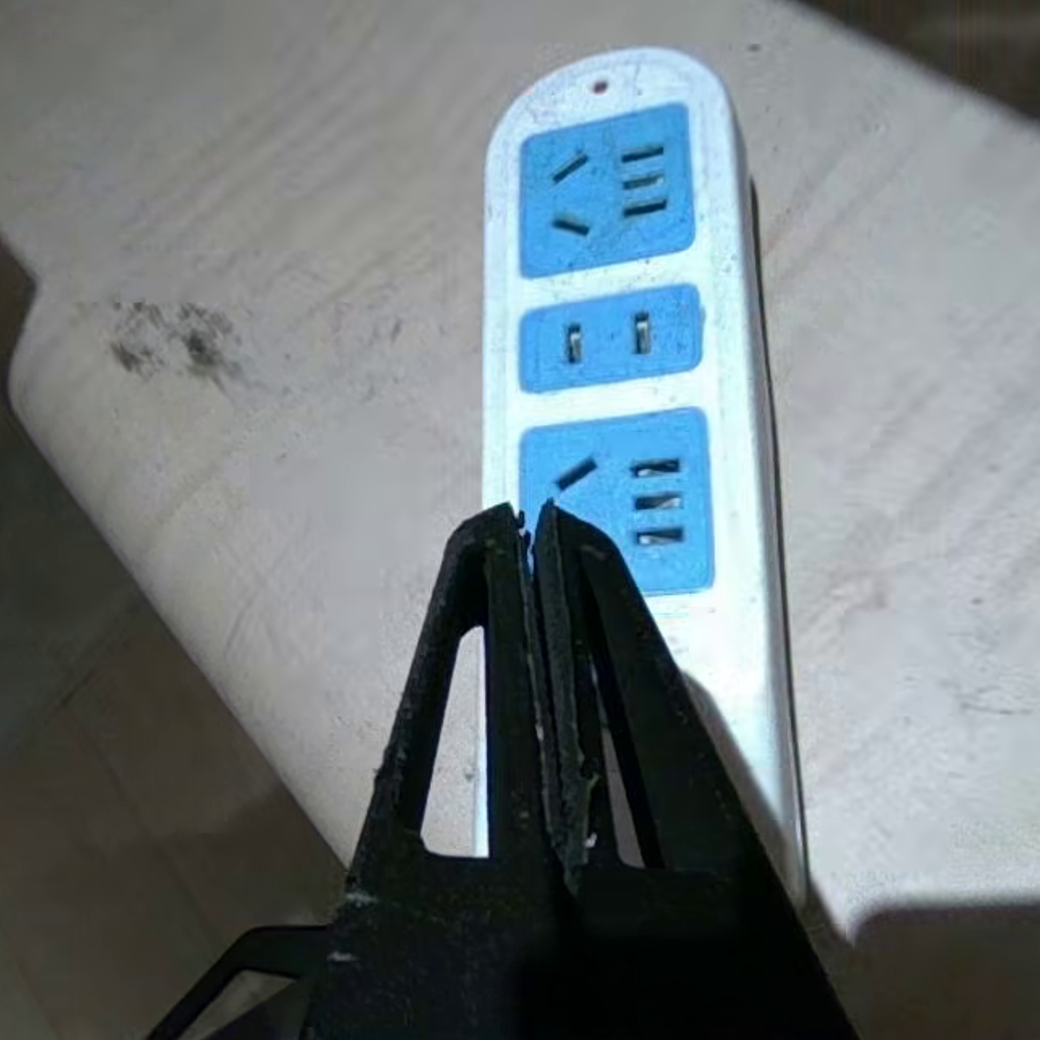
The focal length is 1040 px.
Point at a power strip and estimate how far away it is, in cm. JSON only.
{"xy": [631, 397], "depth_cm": 18.8}
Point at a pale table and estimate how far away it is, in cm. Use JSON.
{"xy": [1014, 526], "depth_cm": 18.4}
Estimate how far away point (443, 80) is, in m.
0.276
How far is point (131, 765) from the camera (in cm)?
117.2
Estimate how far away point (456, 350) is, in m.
0.243
